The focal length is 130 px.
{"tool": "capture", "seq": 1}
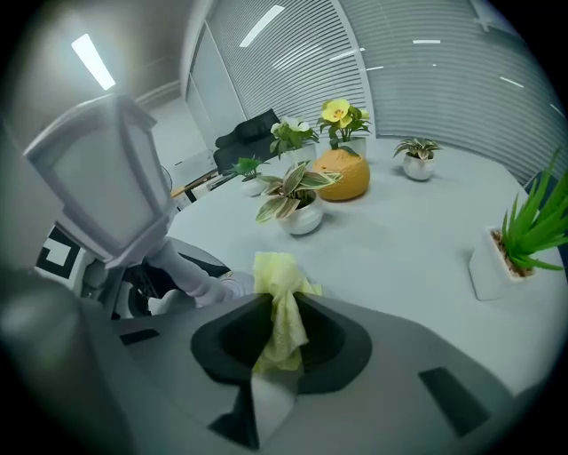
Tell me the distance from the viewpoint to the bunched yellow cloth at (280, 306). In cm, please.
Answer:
9.4 cm.
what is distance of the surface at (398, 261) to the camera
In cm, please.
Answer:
10.8 cm.
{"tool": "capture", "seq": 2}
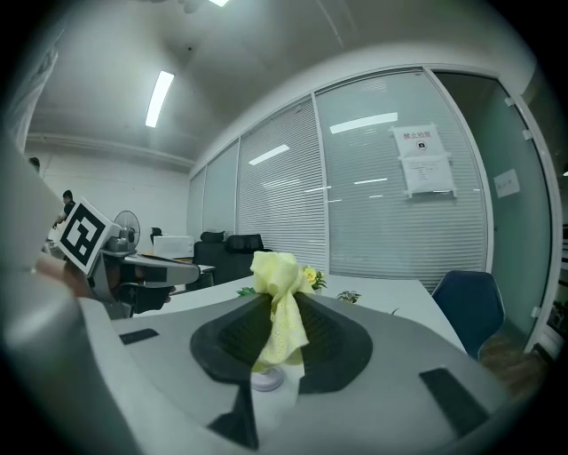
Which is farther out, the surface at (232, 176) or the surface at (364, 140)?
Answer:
The surface at (232, 176).
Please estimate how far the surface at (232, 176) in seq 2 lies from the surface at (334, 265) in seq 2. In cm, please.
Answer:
165.7 cm.
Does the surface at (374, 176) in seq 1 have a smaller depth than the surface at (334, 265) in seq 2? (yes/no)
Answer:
Yes.
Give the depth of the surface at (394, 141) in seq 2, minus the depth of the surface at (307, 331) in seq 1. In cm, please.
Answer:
57.2 cm.
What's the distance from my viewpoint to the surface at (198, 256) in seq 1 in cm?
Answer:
13.6 cm.
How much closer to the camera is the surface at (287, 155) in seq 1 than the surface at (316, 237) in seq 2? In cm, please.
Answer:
67.5 cm.
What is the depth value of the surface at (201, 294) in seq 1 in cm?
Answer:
8.4 cm.
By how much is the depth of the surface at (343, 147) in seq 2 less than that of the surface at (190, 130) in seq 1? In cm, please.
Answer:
145.6 cm.
